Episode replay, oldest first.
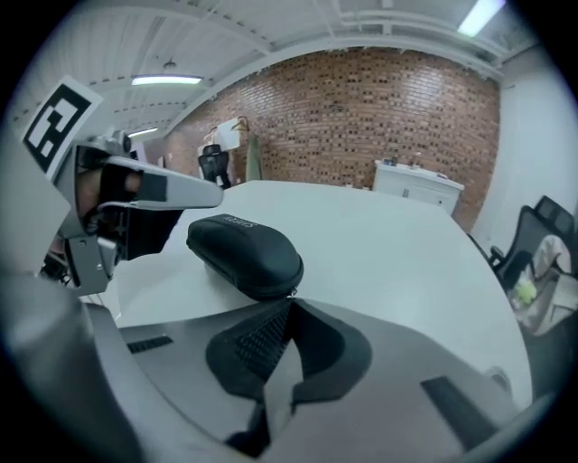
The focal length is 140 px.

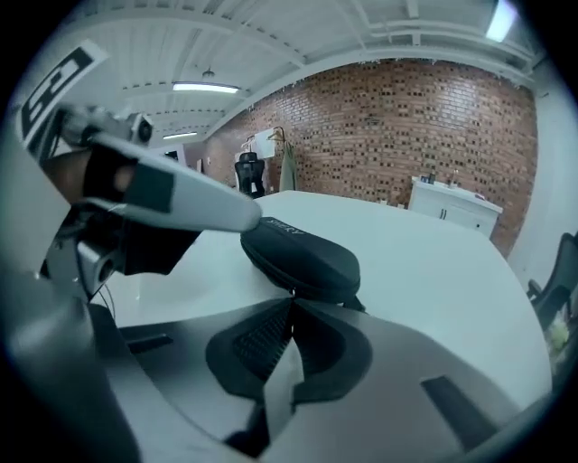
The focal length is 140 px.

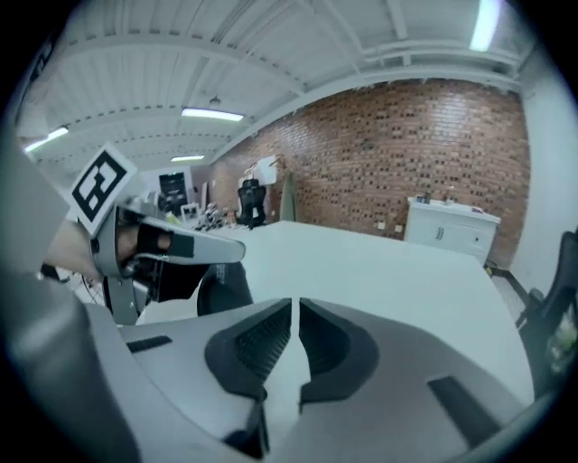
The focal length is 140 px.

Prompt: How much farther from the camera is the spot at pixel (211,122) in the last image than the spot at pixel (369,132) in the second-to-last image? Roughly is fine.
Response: 1.3 metres.

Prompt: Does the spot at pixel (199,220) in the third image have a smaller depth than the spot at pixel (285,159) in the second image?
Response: No.

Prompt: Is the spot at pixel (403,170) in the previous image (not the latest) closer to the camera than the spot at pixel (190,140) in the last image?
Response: Yes.

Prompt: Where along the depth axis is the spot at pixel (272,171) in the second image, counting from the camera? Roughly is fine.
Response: ~2.8 metres.

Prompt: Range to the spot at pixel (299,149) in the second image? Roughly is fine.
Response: ~2.2 metres.

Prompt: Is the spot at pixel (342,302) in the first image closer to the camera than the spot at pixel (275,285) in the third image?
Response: Yes.

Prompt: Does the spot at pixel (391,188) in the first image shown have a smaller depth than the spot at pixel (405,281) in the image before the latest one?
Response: No.

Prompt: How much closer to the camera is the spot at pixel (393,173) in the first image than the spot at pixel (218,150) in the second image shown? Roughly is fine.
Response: 3.1 metres.

